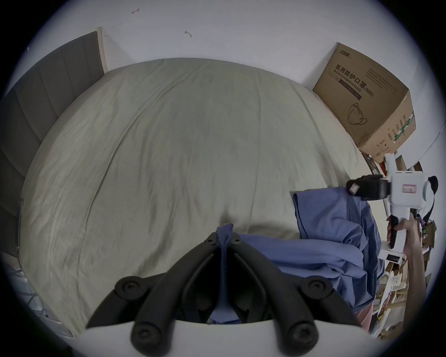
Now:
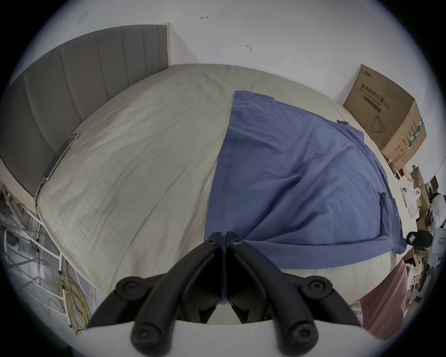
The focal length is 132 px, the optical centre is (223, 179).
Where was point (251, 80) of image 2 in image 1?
[172, 79]
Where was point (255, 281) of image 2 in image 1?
on the gripper
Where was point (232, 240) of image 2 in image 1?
on the gripper
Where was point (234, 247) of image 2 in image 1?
on the gripper
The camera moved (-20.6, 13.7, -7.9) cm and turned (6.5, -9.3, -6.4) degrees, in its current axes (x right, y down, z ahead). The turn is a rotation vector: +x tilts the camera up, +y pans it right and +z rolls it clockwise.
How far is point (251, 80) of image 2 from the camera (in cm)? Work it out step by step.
Match in image 1: (172, 79)
Lens distortion: too large to triangulate
Depth by eye ≈ 48.5 cm
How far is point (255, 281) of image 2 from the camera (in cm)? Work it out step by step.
Match in image 1: it moves with the camera, so can't triangulate
Depth by eye ≈ 5.3 cm
